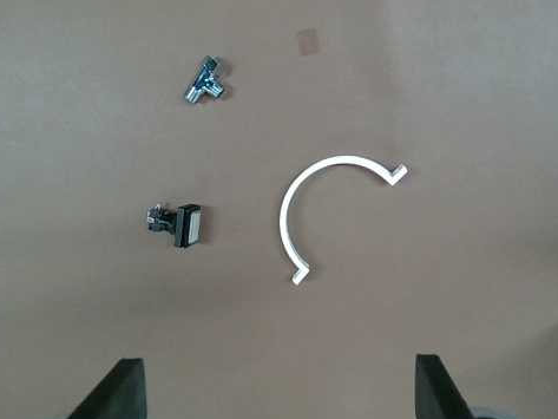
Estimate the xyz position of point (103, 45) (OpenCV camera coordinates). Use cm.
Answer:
(-21.5, -20.2, 56.8)

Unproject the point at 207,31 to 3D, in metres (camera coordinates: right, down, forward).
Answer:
(-0.087, -0.216, 0.552)

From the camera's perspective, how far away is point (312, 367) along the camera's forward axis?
2.015ft

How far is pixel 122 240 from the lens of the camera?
609 mm

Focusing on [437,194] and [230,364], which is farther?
[230,364]

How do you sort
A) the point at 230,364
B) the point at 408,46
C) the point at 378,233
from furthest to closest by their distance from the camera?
the point at 230,364 > the point at 378,233 > the point at 408,46

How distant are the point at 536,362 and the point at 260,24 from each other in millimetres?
561

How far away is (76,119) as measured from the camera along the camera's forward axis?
0.59 meters

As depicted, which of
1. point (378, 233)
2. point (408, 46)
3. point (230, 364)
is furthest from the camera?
point (230, 364)

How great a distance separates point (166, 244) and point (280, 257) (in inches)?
5.81

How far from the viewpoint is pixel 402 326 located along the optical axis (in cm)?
59.3

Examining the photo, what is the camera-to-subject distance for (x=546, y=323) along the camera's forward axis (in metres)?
0.57

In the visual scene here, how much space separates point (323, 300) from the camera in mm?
597

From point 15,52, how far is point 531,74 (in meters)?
0.63

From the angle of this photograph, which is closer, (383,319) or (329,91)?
(329,91)

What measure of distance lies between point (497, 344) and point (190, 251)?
1.373ft

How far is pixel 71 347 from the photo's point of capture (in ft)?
2.10

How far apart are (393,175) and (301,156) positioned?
0.12 meters

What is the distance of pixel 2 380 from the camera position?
2.159ft

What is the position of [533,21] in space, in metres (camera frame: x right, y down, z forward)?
(0.304, -0.224, 0.514)

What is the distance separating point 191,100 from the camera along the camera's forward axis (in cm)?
56.1

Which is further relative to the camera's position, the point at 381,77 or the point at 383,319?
the point at 383,319

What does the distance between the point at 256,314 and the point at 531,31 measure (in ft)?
1.61
